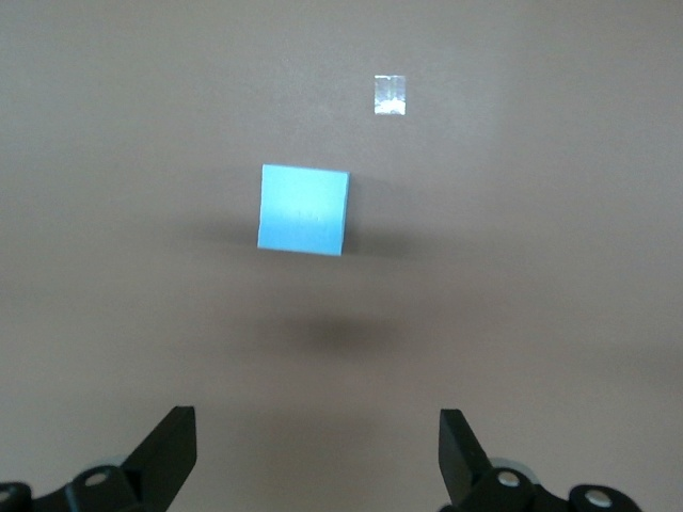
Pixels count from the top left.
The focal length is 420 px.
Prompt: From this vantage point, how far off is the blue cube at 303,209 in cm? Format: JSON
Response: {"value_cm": 29.9}

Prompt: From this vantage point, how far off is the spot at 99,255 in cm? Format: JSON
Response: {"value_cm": 36.6}

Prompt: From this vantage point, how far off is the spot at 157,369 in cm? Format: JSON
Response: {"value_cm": 38.9}

